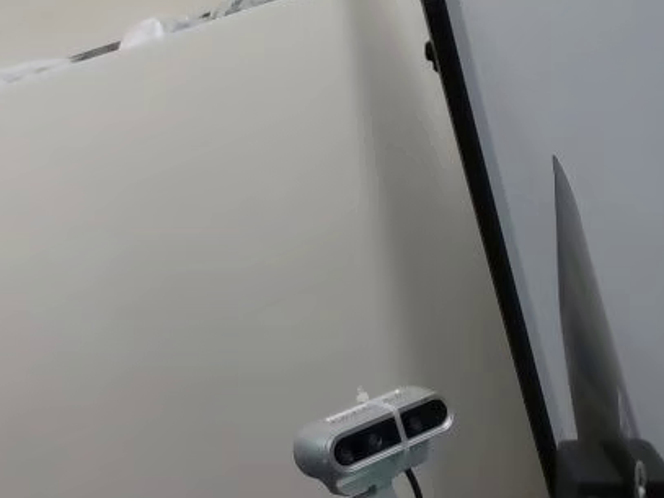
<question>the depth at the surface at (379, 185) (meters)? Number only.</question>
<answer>0.764</answer>
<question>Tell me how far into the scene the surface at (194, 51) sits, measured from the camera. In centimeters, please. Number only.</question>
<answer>78.4</answer>
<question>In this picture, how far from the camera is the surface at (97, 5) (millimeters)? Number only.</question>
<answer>888</answer>
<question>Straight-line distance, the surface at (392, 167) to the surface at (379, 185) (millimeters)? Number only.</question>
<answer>26</answer>
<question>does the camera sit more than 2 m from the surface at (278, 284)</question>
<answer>No.</answer>
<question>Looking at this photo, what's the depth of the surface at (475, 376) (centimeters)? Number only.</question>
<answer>76.6</answer>
